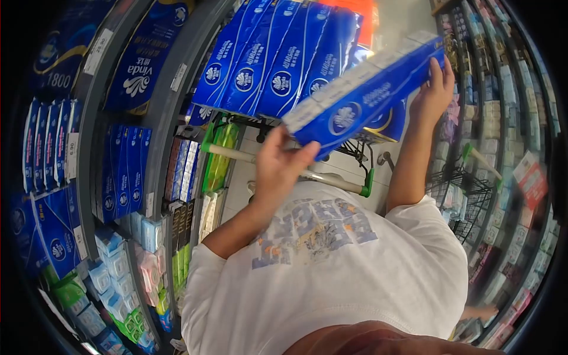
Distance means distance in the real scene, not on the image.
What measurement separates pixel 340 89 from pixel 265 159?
0.138 metres

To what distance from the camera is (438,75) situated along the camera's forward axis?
0.171 metres

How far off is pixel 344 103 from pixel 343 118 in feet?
0.070

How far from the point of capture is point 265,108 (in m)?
0.328

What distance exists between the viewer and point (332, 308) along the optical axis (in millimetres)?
156

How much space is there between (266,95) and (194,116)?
1.738ft

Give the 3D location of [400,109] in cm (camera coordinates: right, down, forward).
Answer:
(26.7, -16.6, 35.1)

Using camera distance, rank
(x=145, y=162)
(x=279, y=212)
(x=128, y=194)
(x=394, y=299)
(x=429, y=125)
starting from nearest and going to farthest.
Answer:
(x=394, y=299)
(x=429, y=125)
(x=279, y=212)
(x=128, y=194)
(x=145, y=162)

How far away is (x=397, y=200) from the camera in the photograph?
12.83 inches

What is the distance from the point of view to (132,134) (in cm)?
40.2

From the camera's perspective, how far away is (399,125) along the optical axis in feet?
1.182

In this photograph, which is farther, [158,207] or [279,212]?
[158,207]

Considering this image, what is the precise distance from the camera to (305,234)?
280 mm

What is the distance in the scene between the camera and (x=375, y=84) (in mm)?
197

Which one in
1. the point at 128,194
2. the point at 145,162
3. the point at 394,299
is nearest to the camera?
the point at 394,299

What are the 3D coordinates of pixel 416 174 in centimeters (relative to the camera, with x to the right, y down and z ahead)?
(23.5, -0.9, 27.4)

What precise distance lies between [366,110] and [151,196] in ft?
2.259

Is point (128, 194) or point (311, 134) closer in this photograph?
point (311, 134)

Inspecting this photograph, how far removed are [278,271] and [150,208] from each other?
0.590 meters

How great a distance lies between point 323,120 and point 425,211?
0.805 feet

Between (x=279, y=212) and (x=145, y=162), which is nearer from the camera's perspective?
(x=279, y=212)

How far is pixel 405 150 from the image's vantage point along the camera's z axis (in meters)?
0.285

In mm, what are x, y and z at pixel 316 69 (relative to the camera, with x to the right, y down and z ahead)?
(54, -215, 306)
